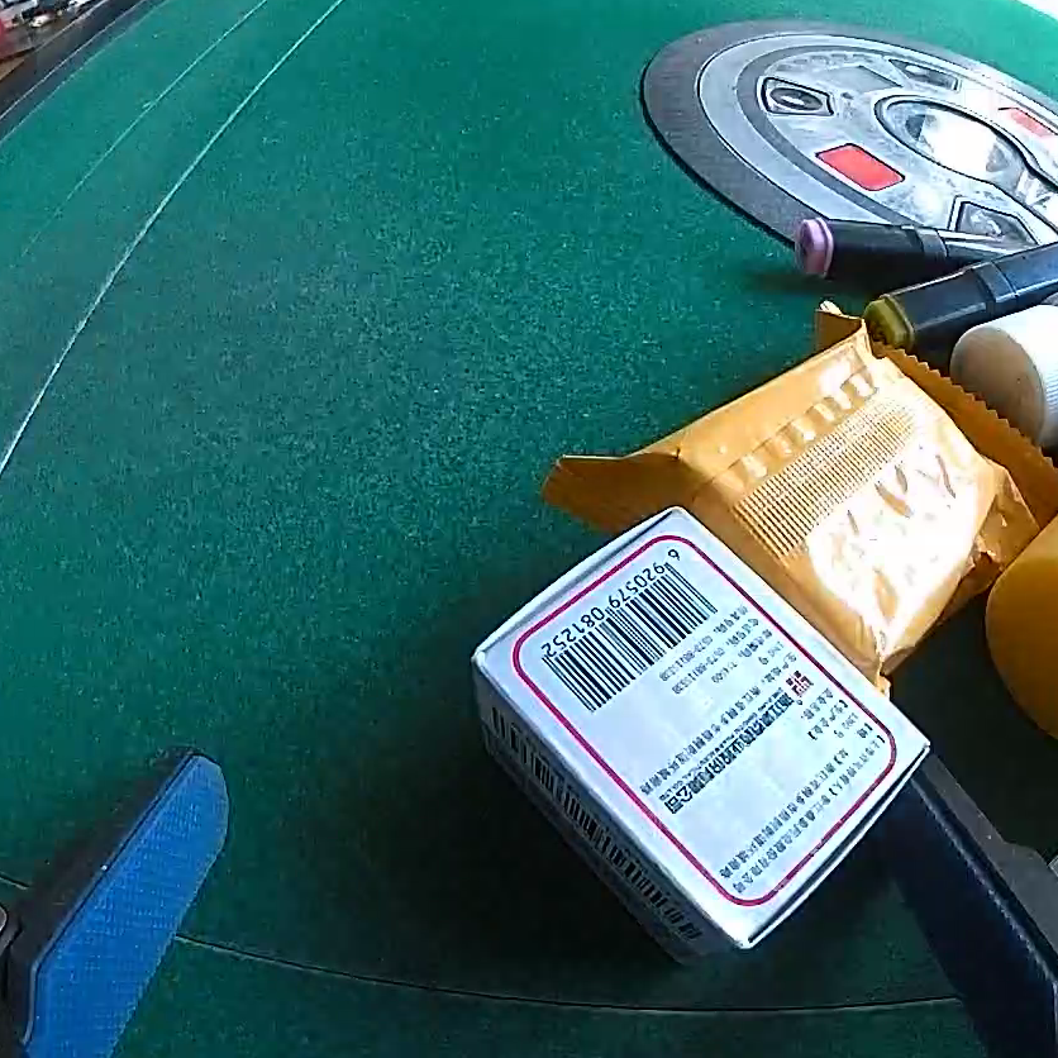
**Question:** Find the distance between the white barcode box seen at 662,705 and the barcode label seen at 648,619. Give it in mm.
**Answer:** ~11 mm

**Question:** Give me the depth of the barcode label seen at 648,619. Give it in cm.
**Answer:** ~9.5 cm

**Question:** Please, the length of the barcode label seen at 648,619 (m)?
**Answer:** ~0.021 m

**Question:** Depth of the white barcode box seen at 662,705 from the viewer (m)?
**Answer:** ~0.089 m

